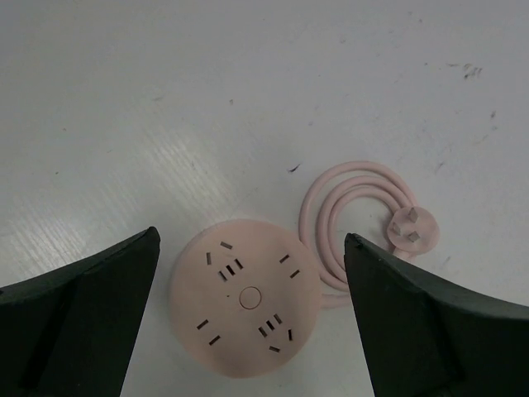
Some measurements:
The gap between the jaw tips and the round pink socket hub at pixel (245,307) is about 0.075 m.
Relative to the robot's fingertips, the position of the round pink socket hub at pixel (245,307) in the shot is lower.
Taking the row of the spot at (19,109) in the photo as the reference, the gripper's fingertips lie below it.
